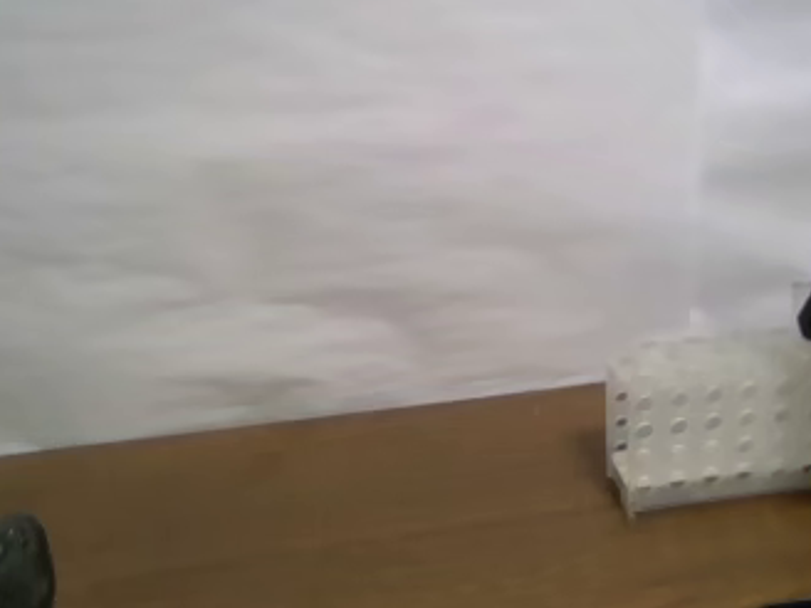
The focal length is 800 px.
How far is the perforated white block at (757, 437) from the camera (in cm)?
52.7
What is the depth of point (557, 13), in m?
0.586
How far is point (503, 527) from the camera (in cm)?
51.6
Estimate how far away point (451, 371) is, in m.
0.669
